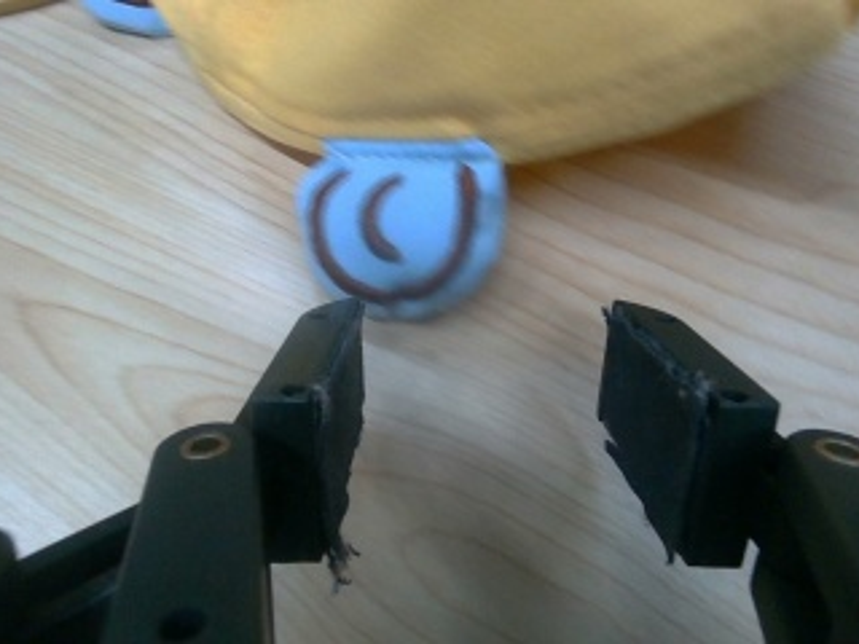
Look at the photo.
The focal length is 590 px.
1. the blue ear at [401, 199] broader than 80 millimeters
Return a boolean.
False
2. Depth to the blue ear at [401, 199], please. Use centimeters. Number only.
11.6
